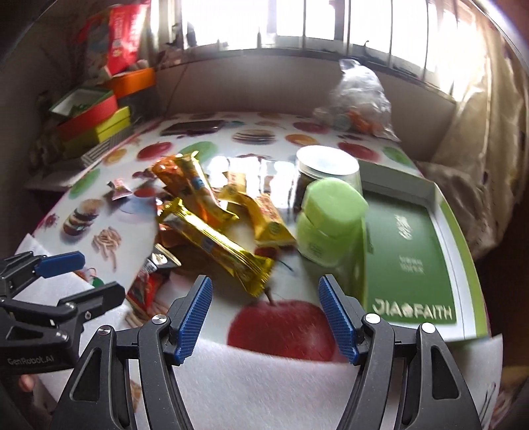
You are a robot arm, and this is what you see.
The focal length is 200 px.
If the green jar were nudged slightly to the right from the camera's view, would the green jar and the phone end up closer together or further apart?
A) further apart
B) closer together
A
If this photo were mirrored by mistake, on which side of the white lid would the phone appear, left or right?
A) right
B) left
A
If a loop walks image rows from top to bottom, which of the green jar or the phone does it hit first?
A) the phone
B) the green jar
A
